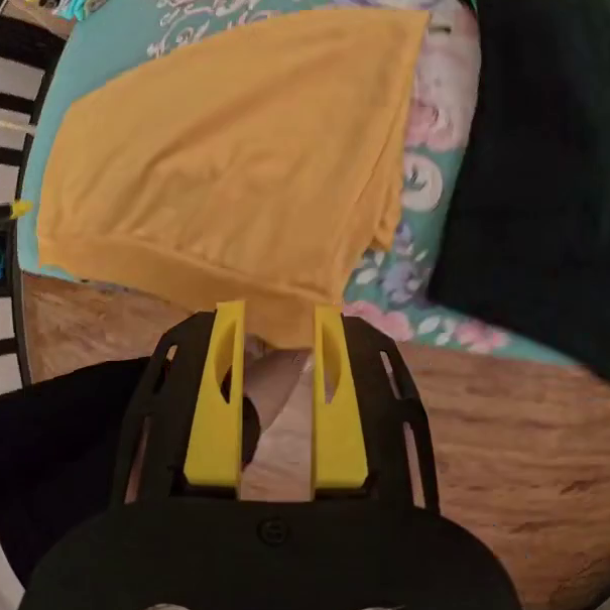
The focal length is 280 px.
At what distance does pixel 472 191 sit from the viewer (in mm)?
163

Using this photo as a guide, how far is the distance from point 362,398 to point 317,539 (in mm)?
42

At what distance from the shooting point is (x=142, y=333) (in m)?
1.09

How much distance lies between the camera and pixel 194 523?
42mm

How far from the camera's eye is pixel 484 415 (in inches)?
25.67

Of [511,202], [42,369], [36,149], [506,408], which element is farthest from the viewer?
[42,369]

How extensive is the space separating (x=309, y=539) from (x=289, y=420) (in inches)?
34.46

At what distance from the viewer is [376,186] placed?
0.596ft

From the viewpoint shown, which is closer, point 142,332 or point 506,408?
point 506,408

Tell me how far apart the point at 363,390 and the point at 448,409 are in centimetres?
75.4

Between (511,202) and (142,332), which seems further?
(142,332)

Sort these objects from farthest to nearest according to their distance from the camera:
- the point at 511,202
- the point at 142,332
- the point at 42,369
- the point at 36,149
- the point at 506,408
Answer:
the point at 42,369 → the point at 142,332 → the point at 506,408 → the point at 36,149 → the point at 511,202

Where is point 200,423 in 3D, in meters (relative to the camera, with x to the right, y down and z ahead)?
(-0.027, 0.031, 0.067)

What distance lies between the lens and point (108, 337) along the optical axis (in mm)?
1198

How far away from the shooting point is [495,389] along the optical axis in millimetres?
641

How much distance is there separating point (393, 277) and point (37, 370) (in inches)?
109.47

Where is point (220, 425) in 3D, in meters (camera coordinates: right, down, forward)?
(-0.022, 0.031, 0.067)

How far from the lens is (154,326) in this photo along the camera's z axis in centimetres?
105.8

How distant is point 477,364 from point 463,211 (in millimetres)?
634

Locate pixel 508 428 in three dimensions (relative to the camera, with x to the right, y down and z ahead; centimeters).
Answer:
(57.0, 32.8, 62.9)

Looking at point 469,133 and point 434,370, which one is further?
point 434,370

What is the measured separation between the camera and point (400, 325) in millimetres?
200

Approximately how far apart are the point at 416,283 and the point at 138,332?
1223mm
